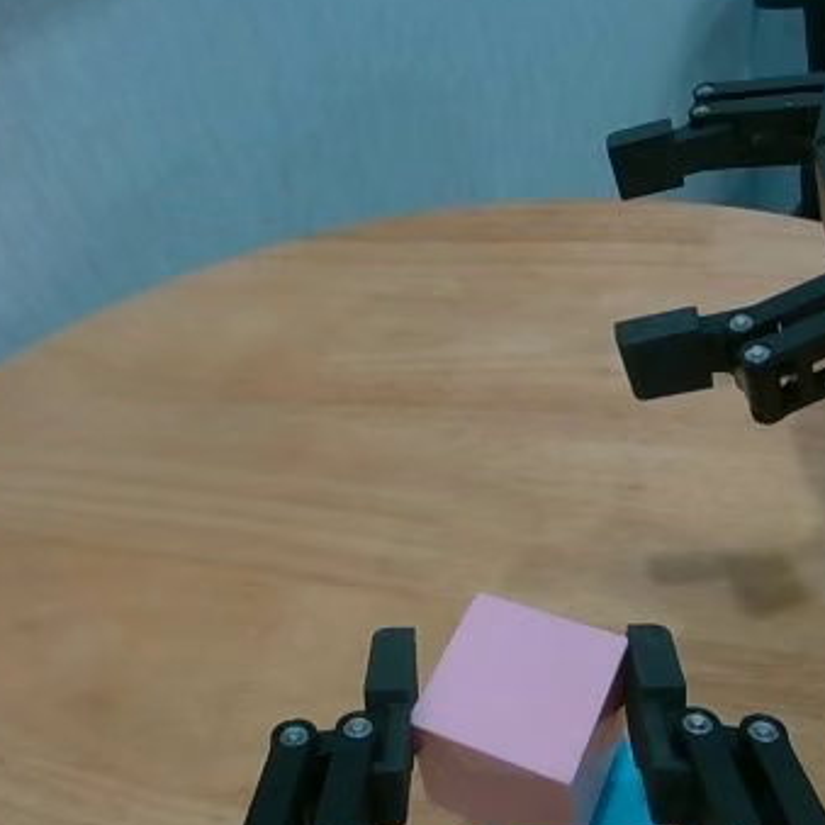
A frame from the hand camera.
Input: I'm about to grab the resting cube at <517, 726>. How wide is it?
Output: 1.4 inches.
